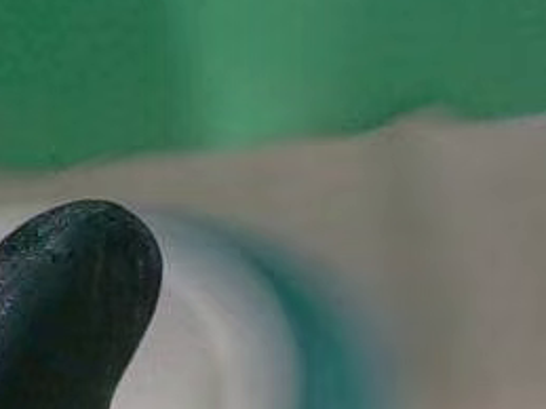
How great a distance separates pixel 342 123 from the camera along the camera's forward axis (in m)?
0.41

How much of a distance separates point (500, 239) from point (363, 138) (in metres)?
0.10

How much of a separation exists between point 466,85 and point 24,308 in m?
0.35

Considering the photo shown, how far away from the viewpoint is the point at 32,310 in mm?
75

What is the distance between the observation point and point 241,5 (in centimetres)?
38.6

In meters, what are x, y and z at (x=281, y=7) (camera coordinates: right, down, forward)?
(0.004, -0.088, 0.386)

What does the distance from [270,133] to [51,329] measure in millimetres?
339

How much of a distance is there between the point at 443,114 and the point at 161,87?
13.4 cm

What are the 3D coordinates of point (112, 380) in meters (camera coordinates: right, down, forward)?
(-0.017, 0.019, 0.094)

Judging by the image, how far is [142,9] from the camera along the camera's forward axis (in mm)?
387

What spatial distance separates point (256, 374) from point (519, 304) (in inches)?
5.67

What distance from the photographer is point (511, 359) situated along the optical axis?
0.881 ft

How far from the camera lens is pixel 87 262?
0.280 ft

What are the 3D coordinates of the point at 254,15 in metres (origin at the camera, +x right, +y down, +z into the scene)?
(-0.008, -0.085, 0.388)

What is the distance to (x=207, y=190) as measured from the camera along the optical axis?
38.0cm

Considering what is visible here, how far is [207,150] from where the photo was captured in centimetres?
41.4

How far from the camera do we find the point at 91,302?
0.283 feet

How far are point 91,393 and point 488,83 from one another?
13.63 inches
